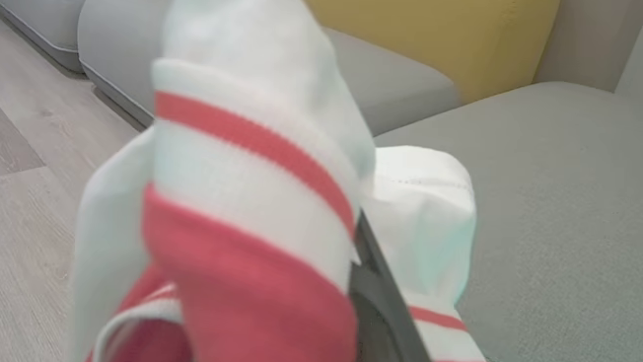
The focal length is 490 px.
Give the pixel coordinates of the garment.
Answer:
(249,198)

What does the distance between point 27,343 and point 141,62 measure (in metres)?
0.770

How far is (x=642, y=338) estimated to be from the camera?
1.521 ft

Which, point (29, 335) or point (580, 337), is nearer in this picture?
point (580, 337)

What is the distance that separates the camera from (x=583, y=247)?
56.9cm

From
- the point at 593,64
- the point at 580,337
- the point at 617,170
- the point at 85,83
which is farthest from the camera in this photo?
the point at 85,83

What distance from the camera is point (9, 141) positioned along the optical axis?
1.274 meters

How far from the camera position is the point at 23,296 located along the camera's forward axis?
848 mm

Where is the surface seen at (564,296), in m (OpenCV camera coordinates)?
(0.245, 0.116, 0.494)

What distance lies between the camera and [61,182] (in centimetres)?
115.2

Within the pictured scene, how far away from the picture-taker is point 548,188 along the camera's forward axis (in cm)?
68.1

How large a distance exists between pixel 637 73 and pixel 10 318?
1680 mm

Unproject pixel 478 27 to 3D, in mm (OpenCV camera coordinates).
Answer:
(392, -386, 1179)

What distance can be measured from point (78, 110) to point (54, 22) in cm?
38.5

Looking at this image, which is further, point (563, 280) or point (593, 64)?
point (593, 64)

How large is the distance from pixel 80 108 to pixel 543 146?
133.8cm

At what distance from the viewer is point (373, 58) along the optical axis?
3.882 feet

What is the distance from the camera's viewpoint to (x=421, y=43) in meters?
1.304
